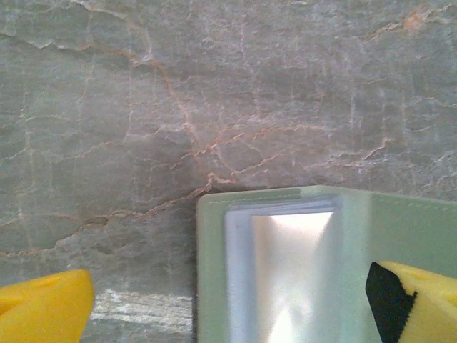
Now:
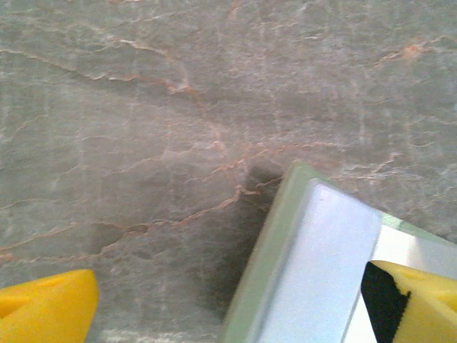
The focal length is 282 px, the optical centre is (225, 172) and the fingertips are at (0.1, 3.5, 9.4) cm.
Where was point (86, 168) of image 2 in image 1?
[34, 152]
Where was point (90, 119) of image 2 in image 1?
[36, 96]
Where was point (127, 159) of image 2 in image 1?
[82, 143]
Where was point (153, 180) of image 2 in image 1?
[113, 167]
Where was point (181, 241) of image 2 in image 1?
[146, 235]
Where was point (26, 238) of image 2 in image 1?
out of view
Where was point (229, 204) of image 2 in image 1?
[200, 193]
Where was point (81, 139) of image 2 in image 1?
[27, 119]
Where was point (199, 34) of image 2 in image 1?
out of view
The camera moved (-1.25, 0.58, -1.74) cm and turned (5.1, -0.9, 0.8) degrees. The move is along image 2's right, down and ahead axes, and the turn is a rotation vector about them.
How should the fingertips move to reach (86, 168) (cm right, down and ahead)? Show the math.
In image 1: (34, 152)
Lens distortion: small
With the camera's turn undone = (34, 152) rotated by (-5.1, 0.9, -0.8) degrees = (41, 180)
Shift in x = 41 - 86 = -45 px
Pixels from centre = 41 - 225 = -184 px
Depth = (focal length * move right - pixels from centre * move ahead) / shift = (282 * (-1.25) - (-184) * (-1.74)) / (-45) = (-352.5 - 320.16) / (-45) = -672.66 / (-45) = 14.9 cm
Right of the camera = (x - centre x) * depth / focal length = (86 - 225) * 14.9 / 282 = -7.3 cm
Down from the camera = (y - centre y) * depth / focal length = (168 - 172) * 14.9 / 282 = -0.2 cm
From the fingertips = (right, down, depth) - fingertips = (-7.3, -0.2, 14.9) - (0.1, 3.5, 9.4) = (-7.4, -3.7, 5.5) cm
Between the fingers? no
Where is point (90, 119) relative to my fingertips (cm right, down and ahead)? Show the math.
In image 1: (36, 96)
Lens distortion: small
With the camera's turn undone = (36, 96) rotated by (-5.1, 0.9, -0.8) degrees = (45, 126)
Shift in x = 45 - 90 = -45 px
Pixels from centre = 45 - 225 = -180 px
Depth = (focal length * move right - pixels from centre * move ahead) / shift = (282 * (-1.25) - (-180) * (-1.74)) / (-45) = (-352.5 - 313.2) / (-45) = -665.7 / (-45) = 14.8 cm
Right of the camera = (x - centre x) * depth / focal length = (90 - 225) * 14.8 / 282 = -7.1 cm
Down from the camera = (y - centre y) * depth / focal length = (119 - 172) * 14.8 / 282 = -2.8 cm
From the fingertips = (right, down, depth) - fingertips = (-7.1, -2.8, 14.8) - (0.1, 3.5, 9.4) = (-7.2, -6.3, 5.4) cm
Between the fingers? no
